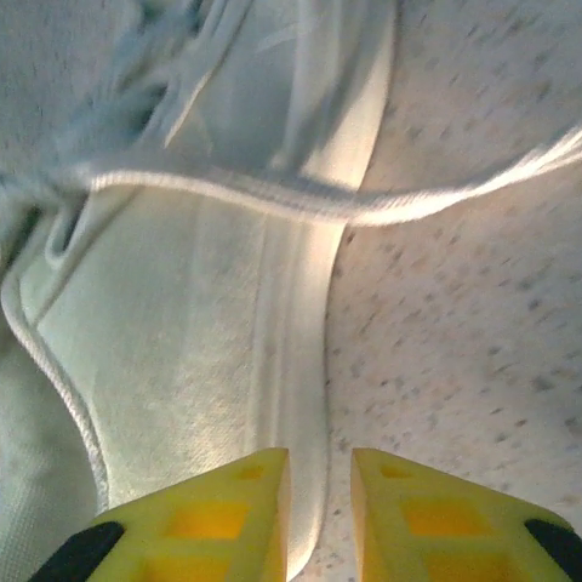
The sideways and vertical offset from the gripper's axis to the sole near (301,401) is 0.5 cm left and 2.1 cm down.
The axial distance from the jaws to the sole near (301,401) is 4.8 cm.
